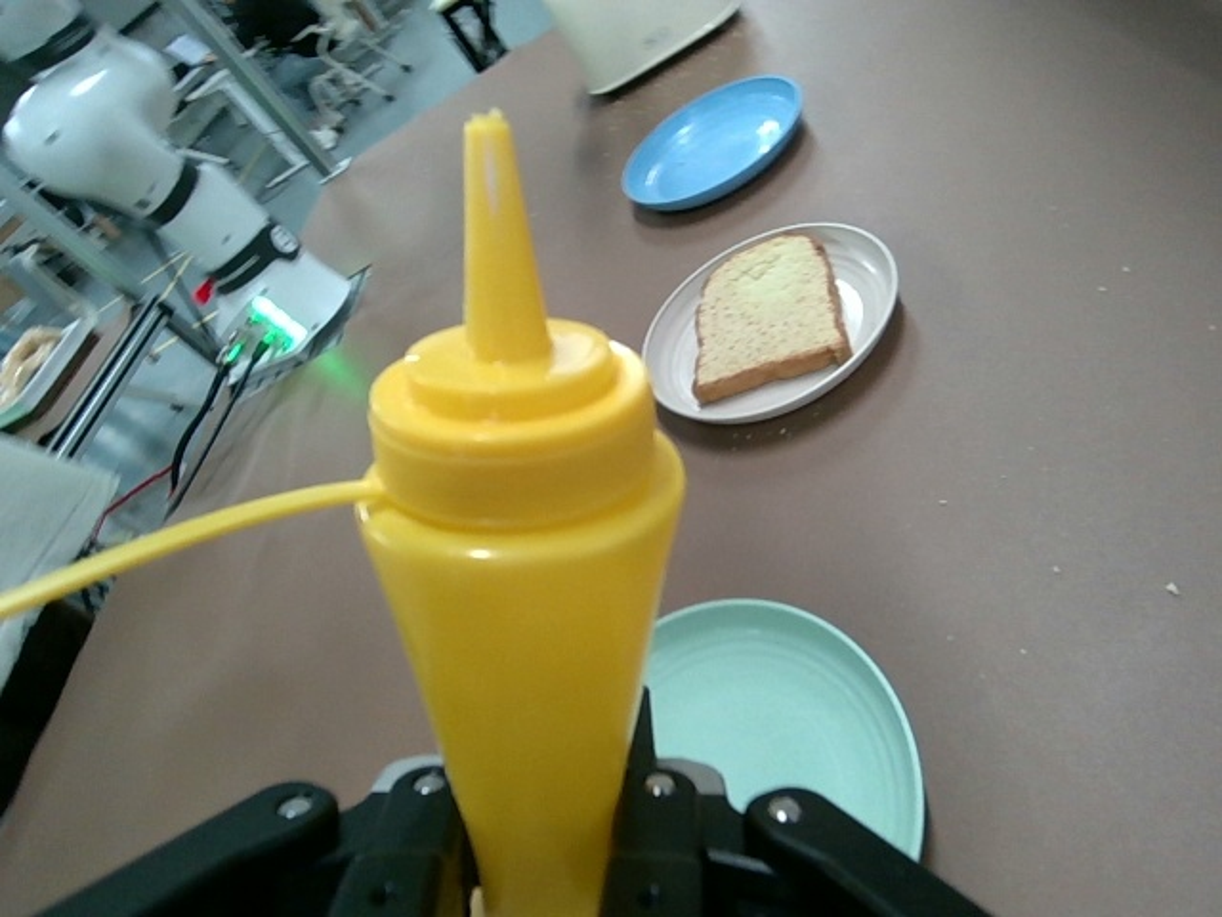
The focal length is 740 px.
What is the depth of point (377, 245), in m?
1.17
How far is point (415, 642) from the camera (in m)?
0.10
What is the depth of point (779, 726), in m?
0.38
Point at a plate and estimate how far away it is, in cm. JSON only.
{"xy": [766, 696], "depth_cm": 39.0}
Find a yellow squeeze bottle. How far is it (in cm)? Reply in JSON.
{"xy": [527, 476], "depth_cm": 8.5}
